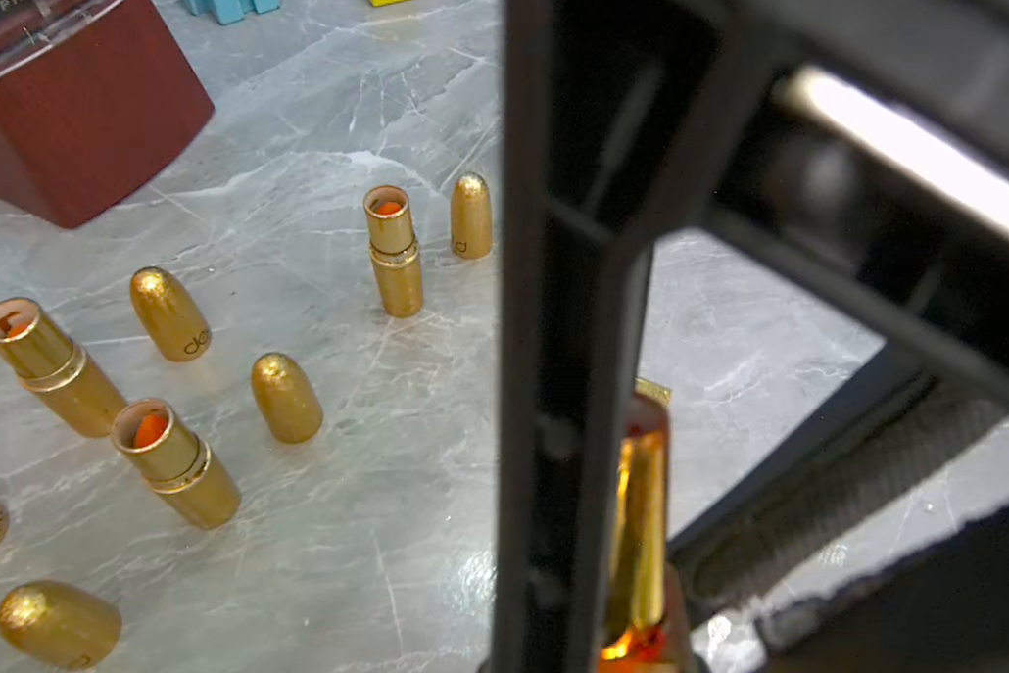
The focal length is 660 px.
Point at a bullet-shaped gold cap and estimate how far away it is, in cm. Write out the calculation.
Position in the image: (57, 624)
Endpoints: (1, 603), (115, 644)
Span in the image = sqrt((115 - 1)^2 + (644 - 603)^2) = 121 px
Physical span ≈ 3.6 cm
Distance = focal length * physical span / span in the image = 660 * 3.6 / 121 = 19.6 cm
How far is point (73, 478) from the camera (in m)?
0.24
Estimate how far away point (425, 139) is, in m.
0.35
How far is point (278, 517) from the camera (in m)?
0.24
